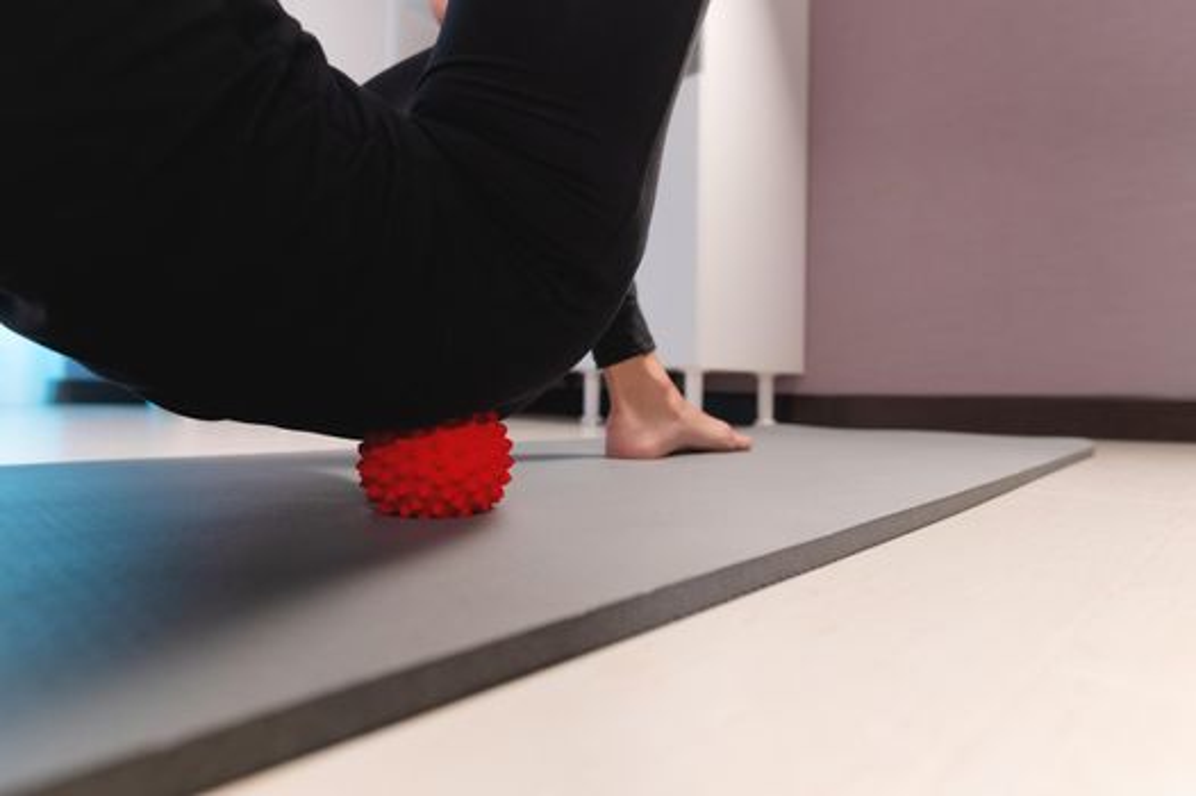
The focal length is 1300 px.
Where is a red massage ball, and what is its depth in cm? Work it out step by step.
Position in the image: (437, 469)
Opposite edges: (362, 481), (510, 458)
Size in pixels = sqrt((510 - 362)^2 + (481 - 458)^2) = 150 px
True size: about 9.0 cm
Depth = focal length * true size / size in pixels = 1300 * 9.0 / 150 = 78.0 cm
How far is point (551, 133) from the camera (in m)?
0.660
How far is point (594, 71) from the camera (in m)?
0.661
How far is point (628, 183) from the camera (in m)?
0.681
